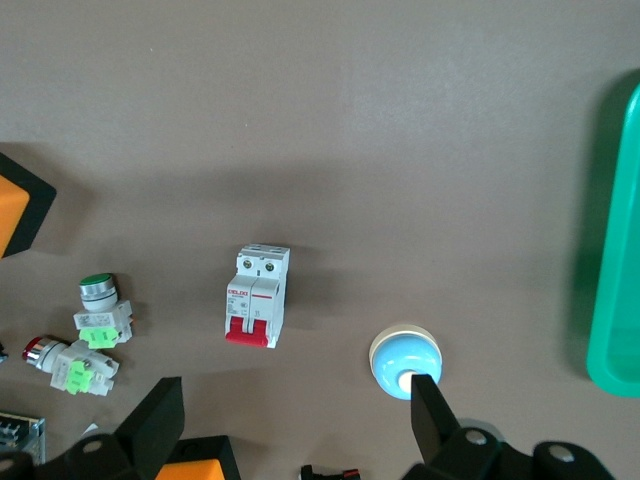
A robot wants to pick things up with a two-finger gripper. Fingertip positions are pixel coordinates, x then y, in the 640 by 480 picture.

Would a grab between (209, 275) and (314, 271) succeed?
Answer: Yes

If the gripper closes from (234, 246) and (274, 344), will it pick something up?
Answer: Yes

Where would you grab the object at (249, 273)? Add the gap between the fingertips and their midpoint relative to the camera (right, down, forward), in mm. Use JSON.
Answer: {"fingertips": [[223, 290], [293, 299]], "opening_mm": 58, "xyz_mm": [-51, 43, 310]}

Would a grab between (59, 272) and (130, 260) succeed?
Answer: No

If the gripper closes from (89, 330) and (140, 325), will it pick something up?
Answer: Yes

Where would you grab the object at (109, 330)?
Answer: [[79, 308], [137, 304]]

